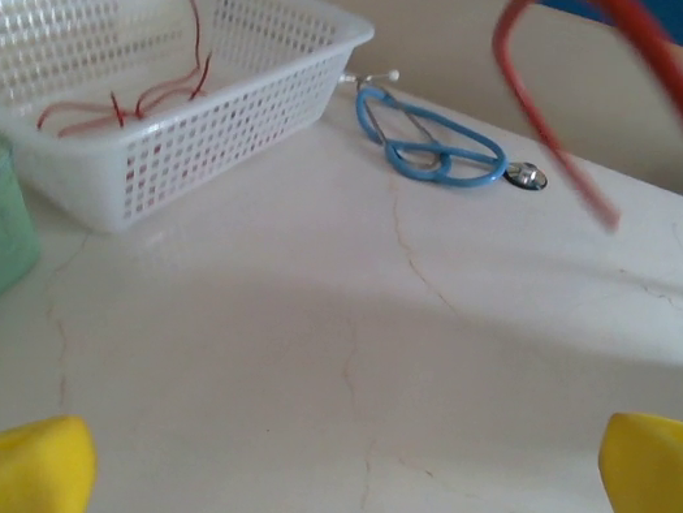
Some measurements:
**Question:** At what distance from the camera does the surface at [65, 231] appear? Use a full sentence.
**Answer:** From the lens, the surface at [65, 231] is about 378 millimetres away.

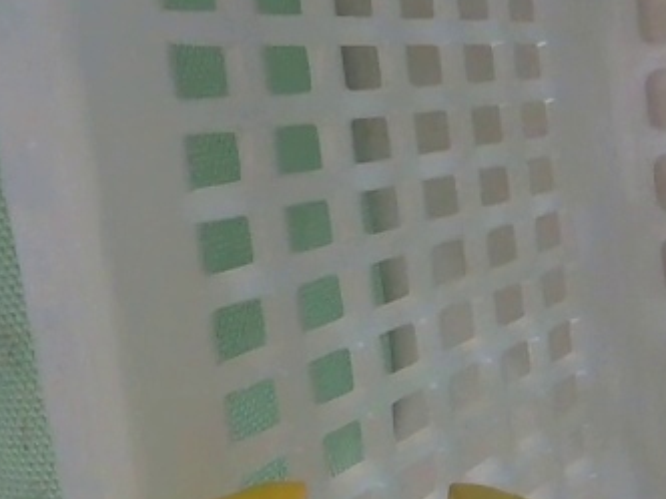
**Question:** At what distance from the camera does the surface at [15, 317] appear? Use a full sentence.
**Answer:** From the lens, the surface at [15, 317] is about 114 millimetres away.

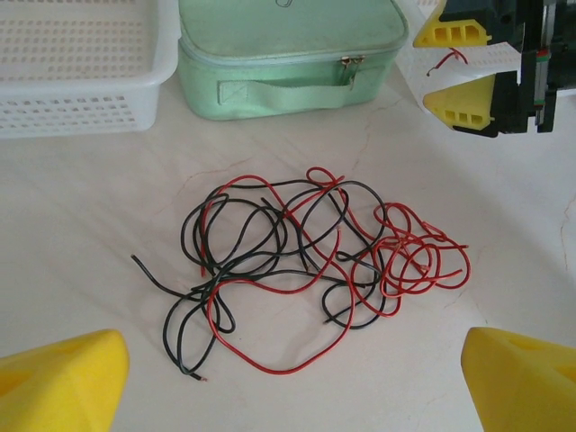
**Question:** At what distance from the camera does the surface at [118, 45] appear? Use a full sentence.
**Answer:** From the lens, the surface at [118, 45] is about 426 millimetres away.

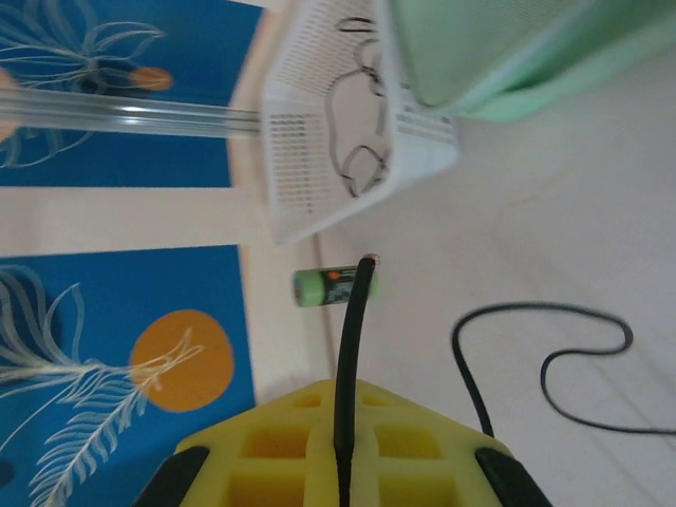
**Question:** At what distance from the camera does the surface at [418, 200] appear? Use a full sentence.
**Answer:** From the lens, the surface at [418, 200] is about 477 millimetres away.

